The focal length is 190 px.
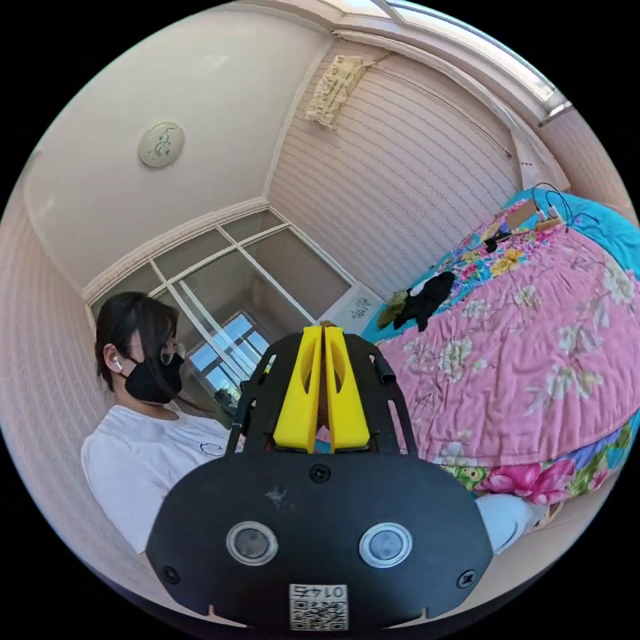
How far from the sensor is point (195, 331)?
162.1 cm

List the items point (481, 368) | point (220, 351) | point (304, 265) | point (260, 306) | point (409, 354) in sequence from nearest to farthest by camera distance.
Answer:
point (481, 368)
point (409, 354)
point (220, 351)
point (260, 306)
point (304, 265)

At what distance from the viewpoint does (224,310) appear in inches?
72.20

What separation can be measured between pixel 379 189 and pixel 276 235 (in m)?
1.54

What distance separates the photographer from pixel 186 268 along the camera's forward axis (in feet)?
5.82

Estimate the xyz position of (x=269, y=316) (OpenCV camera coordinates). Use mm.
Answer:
(-561, -112, 2024)

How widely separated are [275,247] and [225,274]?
81.9 centimetres

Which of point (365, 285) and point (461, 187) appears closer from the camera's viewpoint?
point (461, 187)

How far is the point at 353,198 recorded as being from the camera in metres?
1.92

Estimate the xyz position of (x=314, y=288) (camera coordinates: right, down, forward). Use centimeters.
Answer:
(-6.9, -49.9, 241.5)

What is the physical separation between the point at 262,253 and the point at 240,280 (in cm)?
53.5

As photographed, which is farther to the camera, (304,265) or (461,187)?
(304,265)

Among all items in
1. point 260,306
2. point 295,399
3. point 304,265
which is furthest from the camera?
point 304,265

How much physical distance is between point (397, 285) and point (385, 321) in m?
0.82

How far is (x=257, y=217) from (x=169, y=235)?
1.31 m

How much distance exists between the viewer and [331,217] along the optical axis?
2233mm

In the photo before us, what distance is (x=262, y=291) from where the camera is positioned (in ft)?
6.89

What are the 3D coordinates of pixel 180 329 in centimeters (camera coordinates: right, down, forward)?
(-138.4, 3.2, 156.0)

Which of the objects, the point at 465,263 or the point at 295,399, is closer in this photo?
the point at 295,399

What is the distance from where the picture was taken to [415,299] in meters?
1.45

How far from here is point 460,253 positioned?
1303mm

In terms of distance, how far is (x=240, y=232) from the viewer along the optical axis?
2.25 m

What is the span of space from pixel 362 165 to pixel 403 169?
47.6 cm
